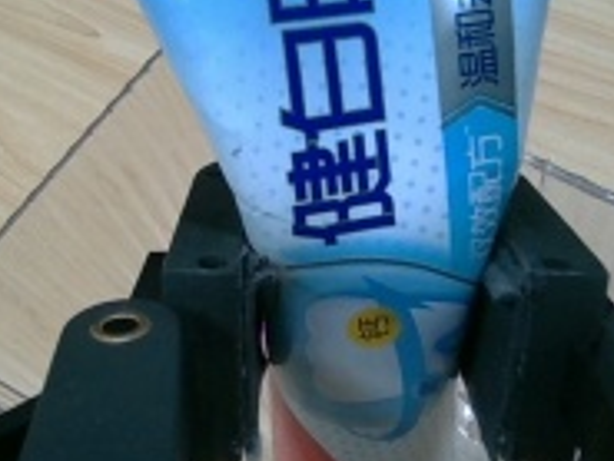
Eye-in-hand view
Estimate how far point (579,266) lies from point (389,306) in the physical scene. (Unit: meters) 0.02
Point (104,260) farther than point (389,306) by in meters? 0.09
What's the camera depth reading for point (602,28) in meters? 0.28
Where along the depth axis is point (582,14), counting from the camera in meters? 0.29
